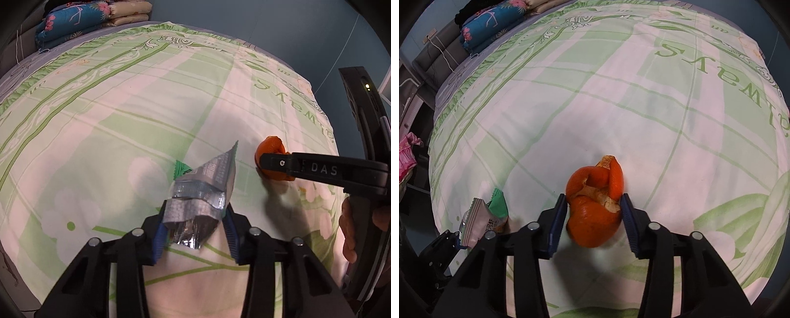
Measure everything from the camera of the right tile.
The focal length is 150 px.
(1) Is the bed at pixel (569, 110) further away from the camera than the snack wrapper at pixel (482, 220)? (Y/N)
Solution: Y
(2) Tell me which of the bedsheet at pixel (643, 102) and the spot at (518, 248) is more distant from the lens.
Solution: the bedsheet at pixel (643, 102)
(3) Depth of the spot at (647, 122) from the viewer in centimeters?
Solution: About 15.5 centimetres from the camera.
